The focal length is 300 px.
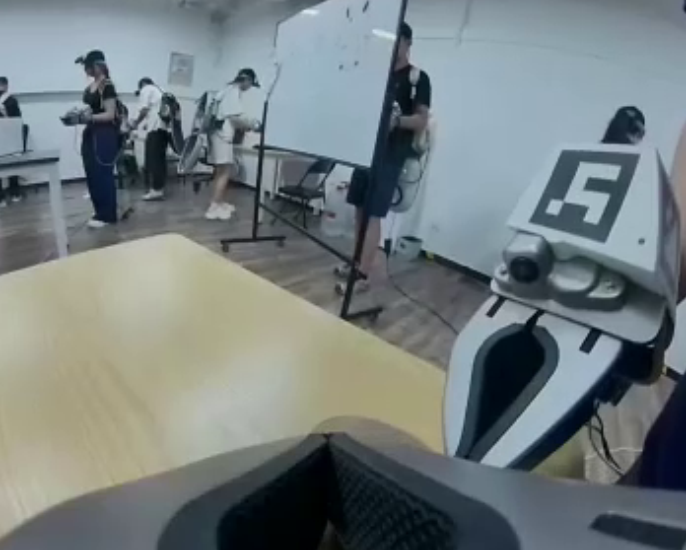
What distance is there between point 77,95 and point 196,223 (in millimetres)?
3526

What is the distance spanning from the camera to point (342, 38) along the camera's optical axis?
1.306 meters

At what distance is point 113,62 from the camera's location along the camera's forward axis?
3484 mm

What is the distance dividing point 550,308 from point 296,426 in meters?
0.179

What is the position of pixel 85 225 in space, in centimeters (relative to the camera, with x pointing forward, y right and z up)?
(237.4, -254.7, 52.9)

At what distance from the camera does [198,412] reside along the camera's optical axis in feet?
0.600

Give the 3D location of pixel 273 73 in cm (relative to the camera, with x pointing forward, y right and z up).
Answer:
(190.5, -48.4, 145.9)

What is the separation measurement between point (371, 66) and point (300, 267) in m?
1.552

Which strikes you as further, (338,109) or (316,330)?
(338,109)

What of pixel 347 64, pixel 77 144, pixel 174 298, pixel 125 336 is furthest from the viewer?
pixel 77 144

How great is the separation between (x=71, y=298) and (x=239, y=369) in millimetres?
225

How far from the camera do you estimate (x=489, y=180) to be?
8.603 ft

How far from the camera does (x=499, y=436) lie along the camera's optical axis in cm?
12.5

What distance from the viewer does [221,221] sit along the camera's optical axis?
3065 millimetres

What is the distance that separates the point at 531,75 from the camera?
7.202ft

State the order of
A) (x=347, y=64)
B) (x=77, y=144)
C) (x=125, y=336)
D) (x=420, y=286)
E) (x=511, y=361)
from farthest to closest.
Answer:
(x=77, y=144)
(x=420, y=286)
(x=347, y=64)
(x=125, y=336)
(x=511, y=361)

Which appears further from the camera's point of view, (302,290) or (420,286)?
(420,286)

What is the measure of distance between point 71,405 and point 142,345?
81mm

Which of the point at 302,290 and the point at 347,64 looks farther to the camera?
the point at 302,290

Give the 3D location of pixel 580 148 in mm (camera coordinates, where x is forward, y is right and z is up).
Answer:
(145, 140, 75)

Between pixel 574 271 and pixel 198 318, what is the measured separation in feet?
1.014

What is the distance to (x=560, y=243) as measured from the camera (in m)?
0.141

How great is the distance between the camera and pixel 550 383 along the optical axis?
0.411 ft
